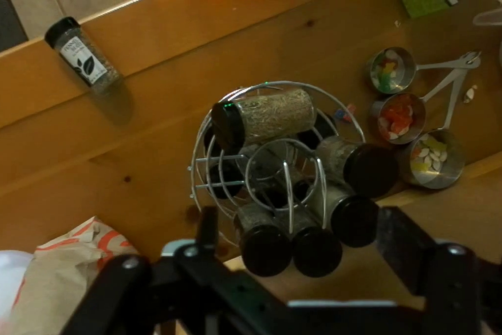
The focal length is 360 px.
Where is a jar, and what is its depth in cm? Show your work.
Pixel: (68, 41)
Edges: (71, 67), (94, 45)
Size in the image = √((94 − 71)² + (67 − 45)²) = 32 px
Physical size ≈ 3.9 cm
Distance = focal length × physical size ÷ size in the image = 360 × 3.9 ÷ 32 = 43.9 cm
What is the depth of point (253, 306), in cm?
8.6
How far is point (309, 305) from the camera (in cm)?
9.6
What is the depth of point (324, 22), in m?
0.490
